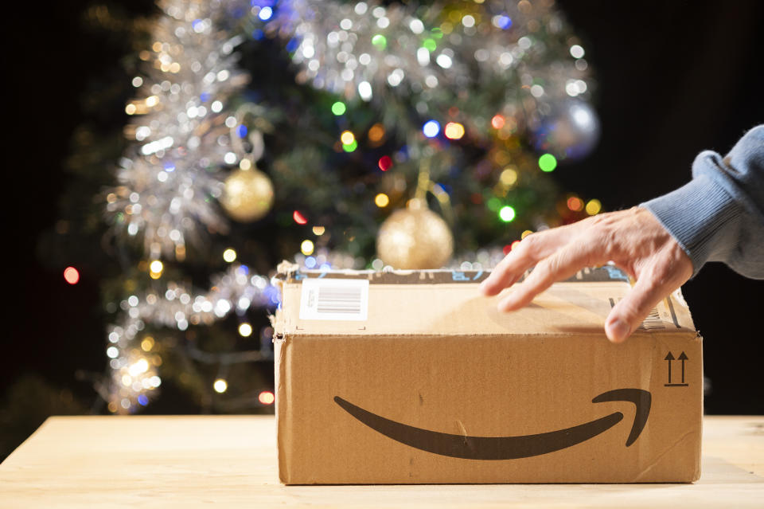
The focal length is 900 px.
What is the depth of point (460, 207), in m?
1.21
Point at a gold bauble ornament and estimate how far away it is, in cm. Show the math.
Pixel: (415, 240)
Edge pixels: (376, 238), (453, 241)
Size in pixels = sqrt((453 - 376)**2 + (241 - 238)**2) = 77 px
True size ~ 9.0 cm
Distance from the camera = focal length * true size / size in pixels = 900 * 9.0 / 77 = 105.2 cm
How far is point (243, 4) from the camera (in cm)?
108.7
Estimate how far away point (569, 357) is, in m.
0.60
